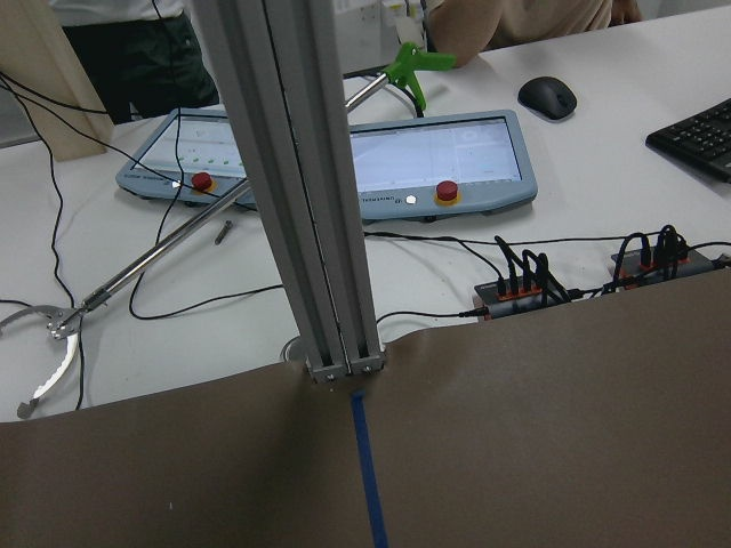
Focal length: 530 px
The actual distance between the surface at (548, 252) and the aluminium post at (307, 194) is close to 46 cm.
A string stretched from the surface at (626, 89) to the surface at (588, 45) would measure 17 cm.
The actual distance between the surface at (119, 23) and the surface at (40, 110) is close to 40 cm.
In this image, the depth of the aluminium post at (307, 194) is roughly 32 cm.
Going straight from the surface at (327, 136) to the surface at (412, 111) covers 68 cm.
